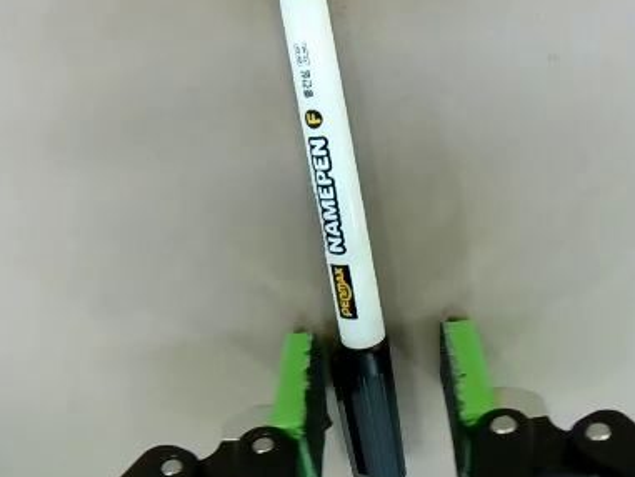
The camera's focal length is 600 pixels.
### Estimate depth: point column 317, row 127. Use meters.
~0.130 meters

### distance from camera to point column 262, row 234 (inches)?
~5.8 inches

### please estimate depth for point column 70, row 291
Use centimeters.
~16.0 centimeters

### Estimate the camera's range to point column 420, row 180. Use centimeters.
~14.0 centimeters

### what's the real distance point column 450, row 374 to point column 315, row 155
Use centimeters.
~5.9 centimeters

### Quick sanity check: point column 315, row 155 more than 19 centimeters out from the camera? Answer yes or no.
no

